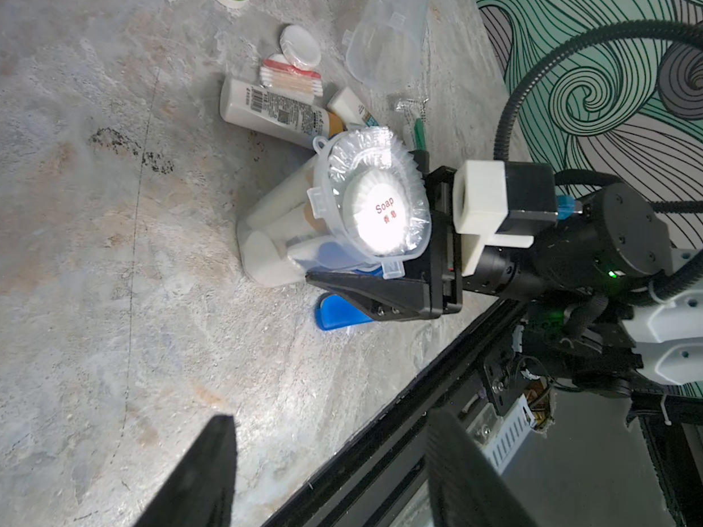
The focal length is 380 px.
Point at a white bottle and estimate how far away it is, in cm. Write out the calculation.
Location: (260, 110)
Edges: (273, 135), (286, 97)
Size in the image = √((286 - 273)² + (135 - 97)²) = 40 px
True size ≈ 3.5 cm
Depth = focal length × true size / size in the image = 380 × 3.5 / 40 = 33.2 cm
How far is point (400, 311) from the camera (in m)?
0.26
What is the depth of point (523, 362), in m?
0.49
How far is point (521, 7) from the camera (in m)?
0.69
